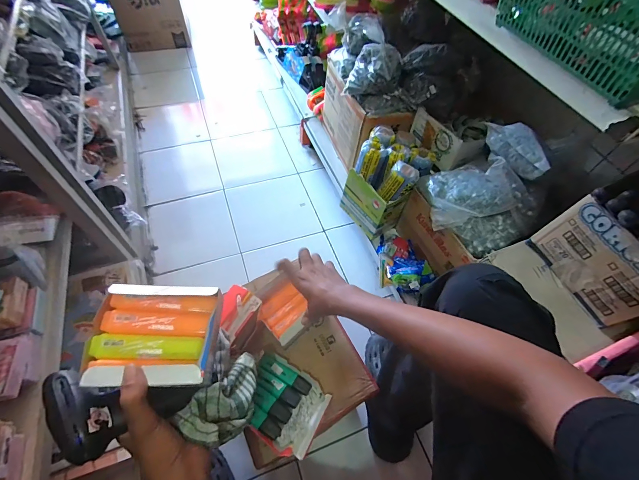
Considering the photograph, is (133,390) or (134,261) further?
(134,261)

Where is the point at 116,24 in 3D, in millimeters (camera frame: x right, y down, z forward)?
(-972, -1032, 1478)

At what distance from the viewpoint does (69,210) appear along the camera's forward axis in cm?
64.6

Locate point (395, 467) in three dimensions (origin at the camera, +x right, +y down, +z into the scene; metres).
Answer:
(0.175, 0.528, 0.717)

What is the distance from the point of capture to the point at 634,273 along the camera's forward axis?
0.470 m

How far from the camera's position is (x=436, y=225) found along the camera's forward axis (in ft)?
2.433

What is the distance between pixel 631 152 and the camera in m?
0.648

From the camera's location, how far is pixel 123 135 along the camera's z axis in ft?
3.632

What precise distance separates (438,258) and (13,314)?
34.10 inches

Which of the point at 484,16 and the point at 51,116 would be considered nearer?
the point at 484,16

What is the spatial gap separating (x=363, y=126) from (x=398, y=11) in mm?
332

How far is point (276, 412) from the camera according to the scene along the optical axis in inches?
20.61

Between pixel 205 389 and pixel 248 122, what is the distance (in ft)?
4.099

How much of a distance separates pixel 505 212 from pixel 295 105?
0.896 meters

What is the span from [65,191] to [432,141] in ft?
2.815

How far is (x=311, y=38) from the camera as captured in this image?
1.257 meters

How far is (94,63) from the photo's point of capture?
119.5 centimetres

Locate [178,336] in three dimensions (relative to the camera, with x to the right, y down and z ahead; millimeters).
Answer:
(-151, 103, 330)

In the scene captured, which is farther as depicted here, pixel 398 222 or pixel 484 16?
pixel 398 222

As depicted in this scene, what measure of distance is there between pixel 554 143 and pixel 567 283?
16.18 inches

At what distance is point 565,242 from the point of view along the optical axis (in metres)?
0.551

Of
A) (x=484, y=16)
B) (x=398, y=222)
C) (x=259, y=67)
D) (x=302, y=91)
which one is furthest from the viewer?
(x=259, y=67)

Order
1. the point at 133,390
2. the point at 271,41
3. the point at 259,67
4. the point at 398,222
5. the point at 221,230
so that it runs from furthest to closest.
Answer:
the point at 259,67
the point at 271,41
the point at 221,230
the point at 398,222
the point at 133,390
